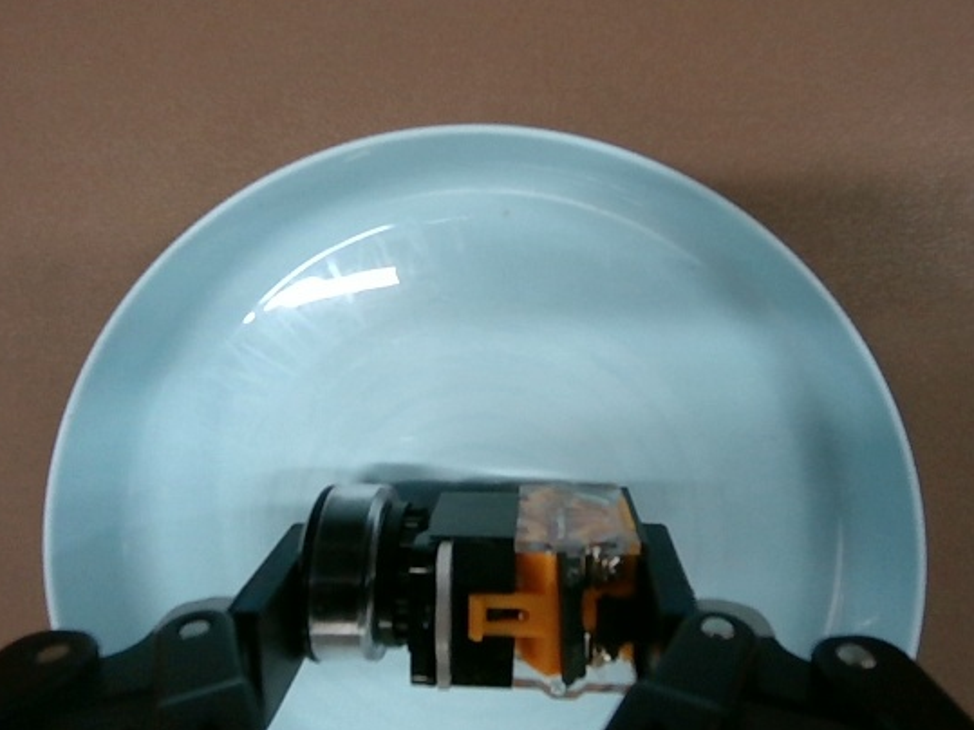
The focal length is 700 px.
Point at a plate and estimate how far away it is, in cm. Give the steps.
Pixel: (461, 300)
Edges: (77, 387), (887, 391)
Apparent span = sqrt((887 - 77)**2 + (391 - 387)**2) = 810 px
Real span ~ 16.8 cm
Distance from the camera = focal length * real span / apparent span = 700 * 16.8 / 810 = 14.5 cm
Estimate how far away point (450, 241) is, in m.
0.154
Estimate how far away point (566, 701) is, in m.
0.164
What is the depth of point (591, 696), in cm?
16.5
